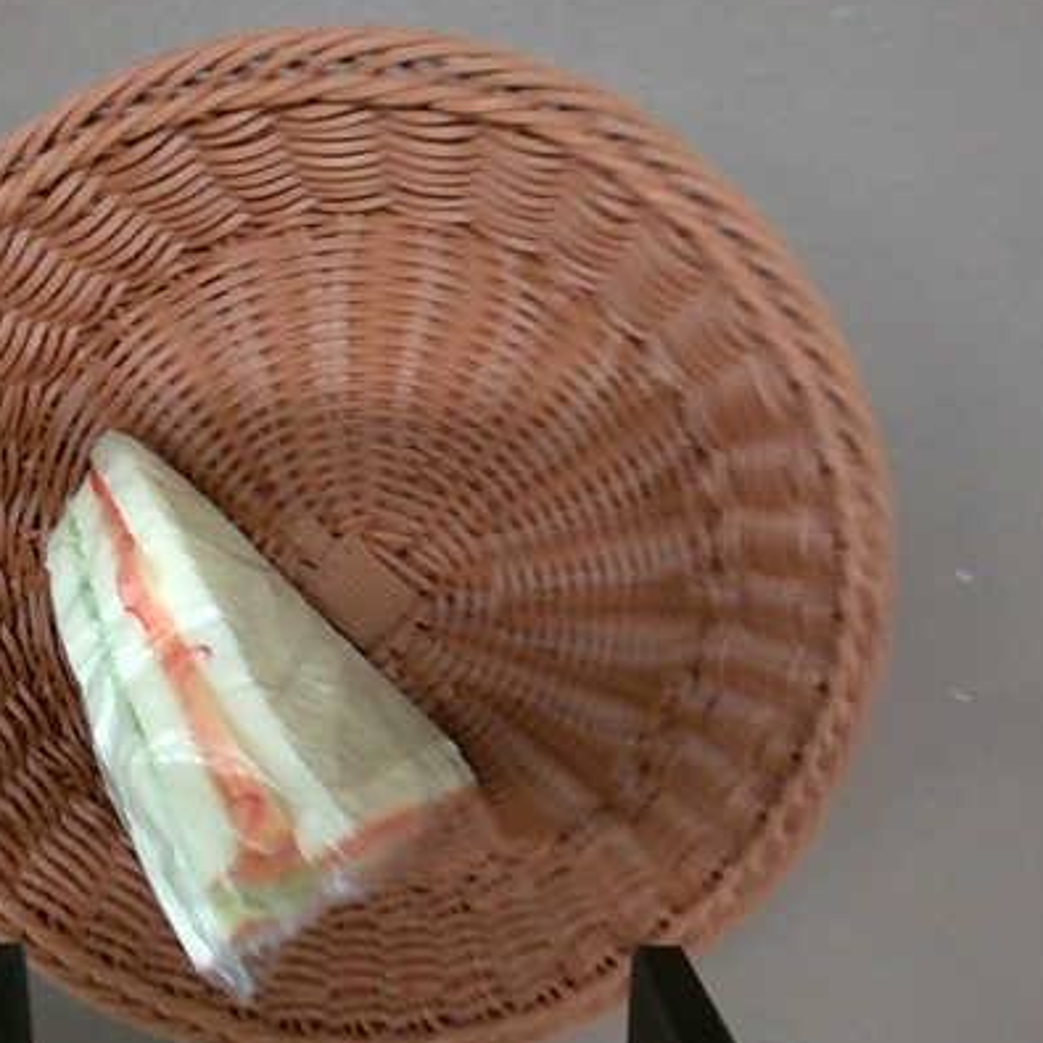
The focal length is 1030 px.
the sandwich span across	0.076m
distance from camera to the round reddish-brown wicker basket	0.294m
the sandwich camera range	0.235m
